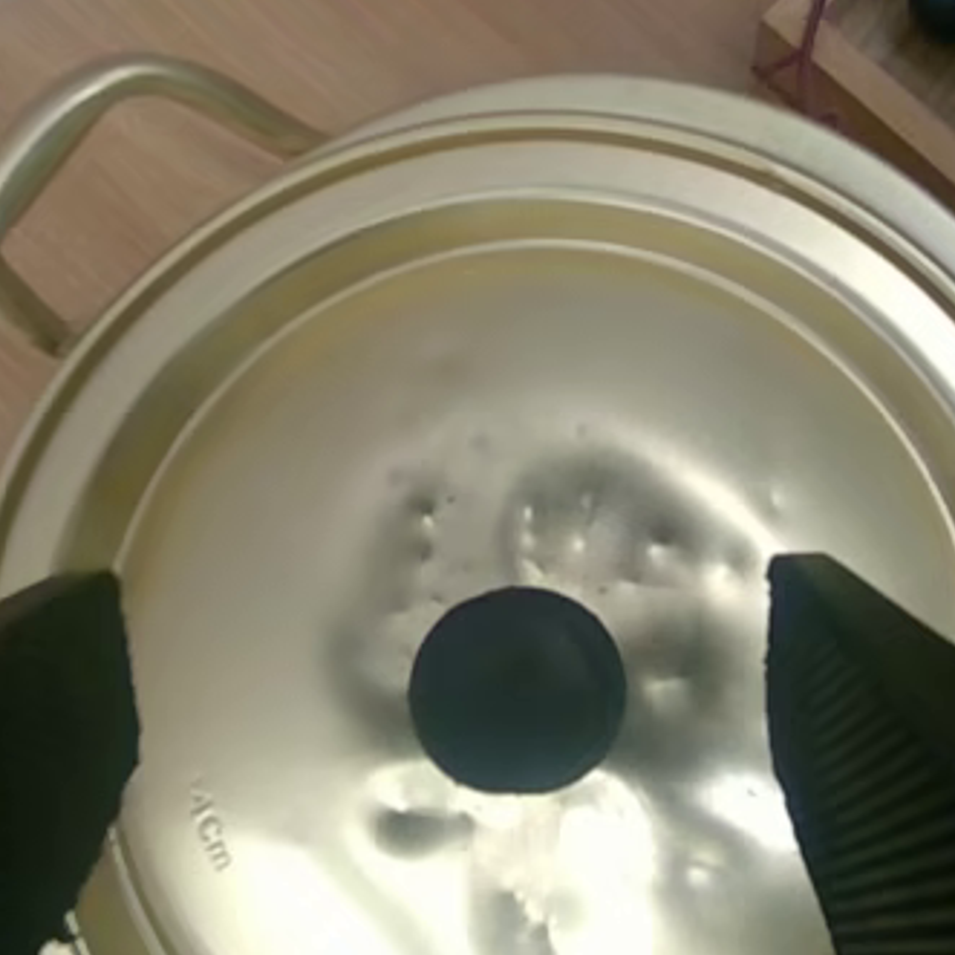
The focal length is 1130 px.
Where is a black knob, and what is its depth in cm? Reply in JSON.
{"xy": [517, 691], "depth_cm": 13.6}
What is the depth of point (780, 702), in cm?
11.8
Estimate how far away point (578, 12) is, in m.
0.255
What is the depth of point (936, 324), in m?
0.169
